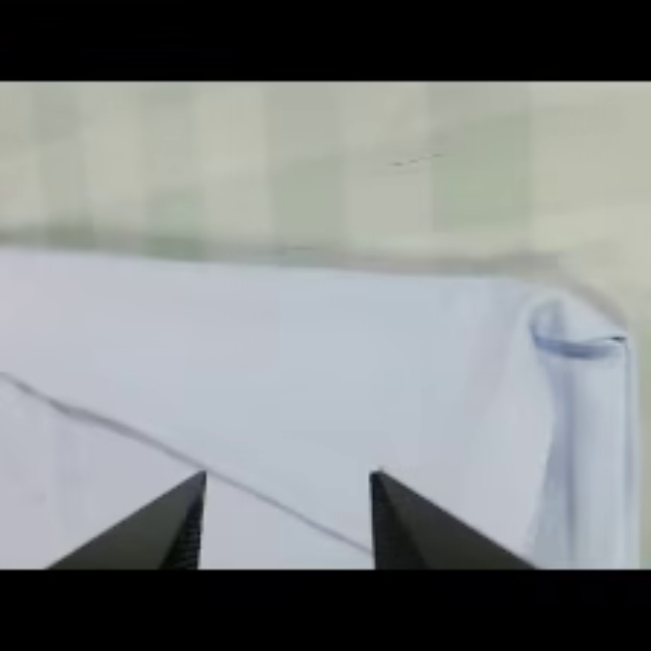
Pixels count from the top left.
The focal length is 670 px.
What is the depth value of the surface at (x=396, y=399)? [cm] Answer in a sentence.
Its depth is about 29.8 centimeters.
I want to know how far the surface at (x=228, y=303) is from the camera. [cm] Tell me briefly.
33.8 centimeters.
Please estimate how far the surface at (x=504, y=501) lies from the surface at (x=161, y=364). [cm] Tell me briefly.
Around 18.9 centimeters, point to point.
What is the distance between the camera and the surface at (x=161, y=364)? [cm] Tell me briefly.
Looks like 36.4 centimeters.
